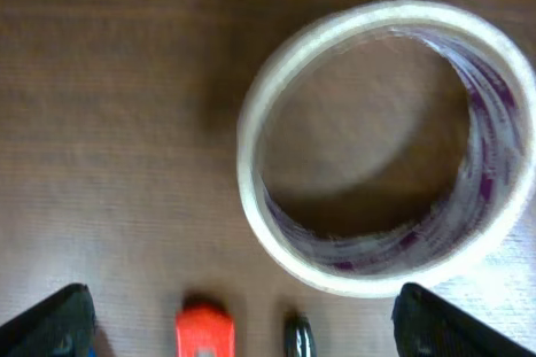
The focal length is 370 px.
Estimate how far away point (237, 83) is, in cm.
12.8
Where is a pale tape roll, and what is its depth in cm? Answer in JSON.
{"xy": [359, 266], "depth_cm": 13.1}
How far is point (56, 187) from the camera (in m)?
0.140
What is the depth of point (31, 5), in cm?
11.9
